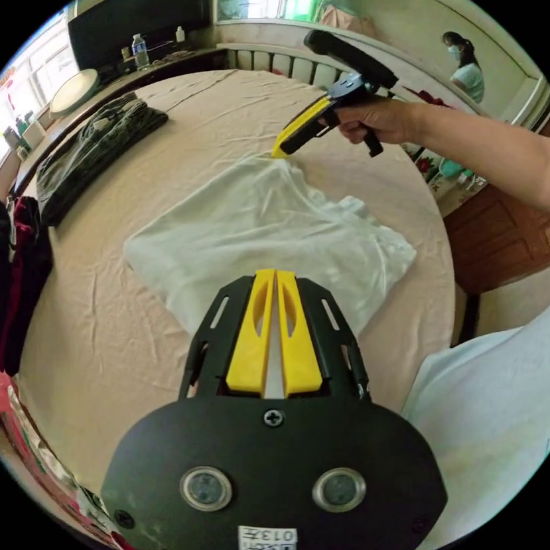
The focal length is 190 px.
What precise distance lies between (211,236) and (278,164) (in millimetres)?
171

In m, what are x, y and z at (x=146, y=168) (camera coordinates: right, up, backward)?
(-0.248, 0.206, -0.275)

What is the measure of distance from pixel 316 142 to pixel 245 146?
0.484ft

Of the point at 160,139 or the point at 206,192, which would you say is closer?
the point at 206,192

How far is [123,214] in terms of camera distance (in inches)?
9.57

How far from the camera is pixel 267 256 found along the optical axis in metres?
0.237

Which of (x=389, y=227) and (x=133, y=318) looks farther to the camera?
(x=389, y=227)

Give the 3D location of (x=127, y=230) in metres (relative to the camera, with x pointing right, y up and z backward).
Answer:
(-0.233, 0.070, -0.236)

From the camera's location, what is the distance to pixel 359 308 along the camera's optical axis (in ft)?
0.740

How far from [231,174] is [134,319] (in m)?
0.254

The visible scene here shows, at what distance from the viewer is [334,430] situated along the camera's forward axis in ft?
0.135

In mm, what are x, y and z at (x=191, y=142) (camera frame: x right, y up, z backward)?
(-171, 270, -302)

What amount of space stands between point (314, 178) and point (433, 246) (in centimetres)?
26.8

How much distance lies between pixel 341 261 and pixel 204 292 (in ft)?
0.596

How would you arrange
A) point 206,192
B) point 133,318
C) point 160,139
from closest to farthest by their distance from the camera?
point 133,318 < point 206,192 < point 160,139

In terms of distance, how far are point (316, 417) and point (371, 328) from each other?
222mm

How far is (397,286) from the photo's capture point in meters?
0.252

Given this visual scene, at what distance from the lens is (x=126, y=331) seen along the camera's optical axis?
196 millimetres

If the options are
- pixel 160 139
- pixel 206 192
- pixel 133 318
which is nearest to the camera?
pixel 133 318

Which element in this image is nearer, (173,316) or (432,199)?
(173,316)

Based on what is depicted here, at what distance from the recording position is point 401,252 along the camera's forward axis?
0.249 meters

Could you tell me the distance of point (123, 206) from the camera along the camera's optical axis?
24.7 cm

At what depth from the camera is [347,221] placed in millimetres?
252
